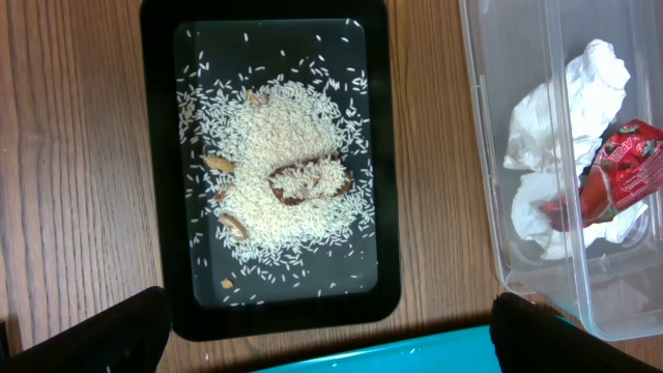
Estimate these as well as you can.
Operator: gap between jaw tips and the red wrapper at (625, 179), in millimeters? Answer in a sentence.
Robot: The gap from the gripper tips to the red wrapper at (625, 179) is around 339 mm.
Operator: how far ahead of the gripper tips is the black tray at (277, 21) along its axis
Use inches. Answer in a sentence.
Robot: The remaining forward travel before the fingers are even with the black tray at (277, 21) is 10.0 in.
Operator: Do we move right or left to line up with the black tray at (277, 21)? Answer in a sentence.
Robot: Relative to my fingers, the black tray at (277, 21) is on my left.
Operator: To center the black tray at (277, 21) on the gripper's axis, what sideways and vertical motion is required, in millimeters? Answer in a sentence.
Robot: To center the black tray at (277, 21) on the tool axis, the gripper moves 49 mm to the left and 74 mm up.
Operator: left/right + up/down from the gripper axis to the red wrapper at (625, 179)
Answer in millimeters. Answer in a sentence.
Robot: Aligning the claw with the red wrapper at (625, 179) in the gripper's own frame takes 265 mm to the right and 54 mm down.
